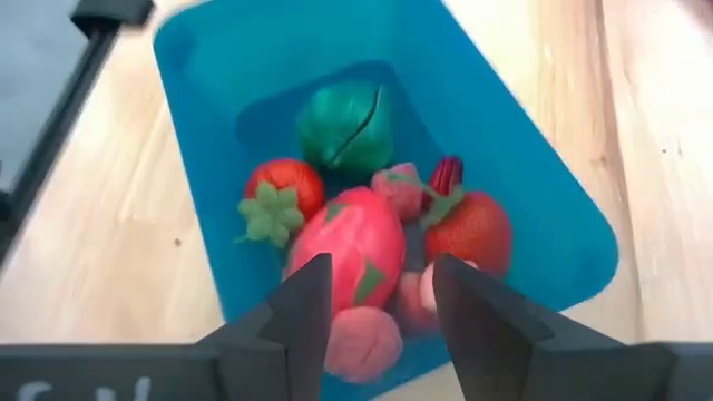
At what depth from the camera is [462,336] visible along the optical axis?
0.08 metres

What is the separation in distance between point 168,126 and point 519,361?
237 mm

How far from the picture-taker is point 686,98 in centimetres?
20.2

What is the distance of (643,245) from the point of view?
0.574 feet

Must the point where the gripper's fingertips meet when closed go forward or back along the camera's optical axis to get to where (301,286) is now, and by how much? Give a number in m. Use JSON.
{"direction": "back", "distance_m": 0.030}

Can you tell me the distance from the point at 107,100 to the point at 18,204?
8.4cm

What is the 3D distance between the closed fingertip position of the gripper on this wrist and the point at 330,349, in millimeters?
34

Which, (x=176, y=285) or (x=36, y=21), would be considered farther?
(x=36, y=21)

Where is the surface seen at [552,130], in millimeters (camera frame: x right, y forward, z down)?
(113, 203, -41)

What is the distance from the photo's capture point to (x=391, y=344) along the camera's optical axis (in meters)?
0.12

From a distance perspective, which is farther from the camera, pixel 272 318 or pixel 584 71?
pixel 584 71

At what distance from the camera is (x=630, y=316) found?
16.4 cm

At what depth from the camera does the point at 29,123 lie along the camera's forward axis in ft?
0.80

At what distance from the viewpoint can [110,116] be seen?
0.24 m

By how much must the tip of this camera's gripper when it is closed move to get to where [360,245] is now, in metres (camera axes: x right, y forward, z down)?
(-0.008, 0.028, -0.002)

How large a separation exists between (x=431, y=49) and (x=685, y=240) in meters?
0.16

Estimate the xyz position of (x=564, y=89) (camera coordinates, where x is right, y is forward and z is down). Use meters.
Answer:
(0.125, 0.211, -0.067)

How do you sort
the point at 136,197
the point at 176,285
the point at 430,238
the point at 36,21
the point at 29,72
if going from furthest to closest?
the point at 36,21
the point at 29,72
the point at 136,197
the point at 176,285
the point at 430,238

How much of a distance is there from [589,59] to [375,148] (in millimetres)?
153

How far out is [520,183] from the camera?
14.3 centimetres

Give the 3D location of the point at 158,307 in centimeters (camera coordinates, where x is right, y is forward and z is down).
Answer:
(-10.2, 18.7, 5.5)

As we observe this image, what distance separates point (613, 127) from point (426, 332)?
0.16m

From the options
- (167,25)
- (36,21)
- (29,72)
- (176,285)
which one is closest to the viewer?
(167,25)

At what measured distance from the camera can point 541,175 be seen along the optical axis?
13.2cm

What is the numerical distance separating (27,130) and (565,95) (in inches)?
13.67

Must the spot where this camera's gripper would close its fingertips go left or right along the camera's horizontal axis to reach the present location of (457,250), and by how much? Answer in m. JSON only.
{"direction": "right", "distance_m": 0.030}
